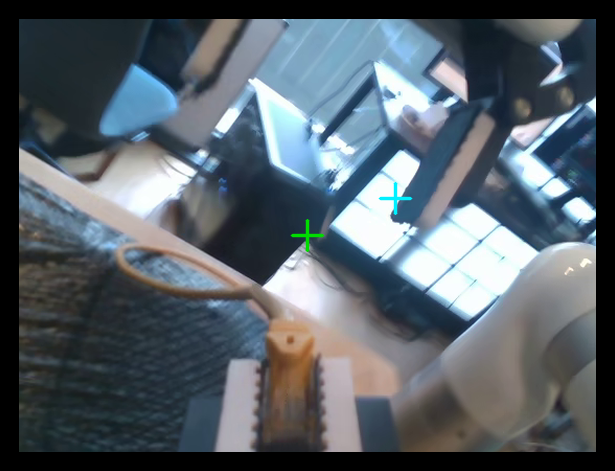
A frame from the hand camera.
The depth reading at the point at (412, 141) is 2.12 m.
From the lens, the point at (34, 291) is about 0.45 m away.
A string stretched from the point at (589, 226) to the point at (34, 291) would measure 2.49 m.
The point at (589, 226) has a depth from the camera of 2.56 m.
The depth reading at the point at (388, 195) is 3.00 m.
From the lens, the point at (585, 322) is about 0.46 m away.
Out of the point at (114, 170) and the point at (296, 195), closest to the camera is the point at (296, 195).
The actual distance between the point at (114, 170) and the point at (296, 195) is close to 0.79 m.
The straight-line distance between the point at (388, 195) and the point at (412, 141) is 0.88 m.
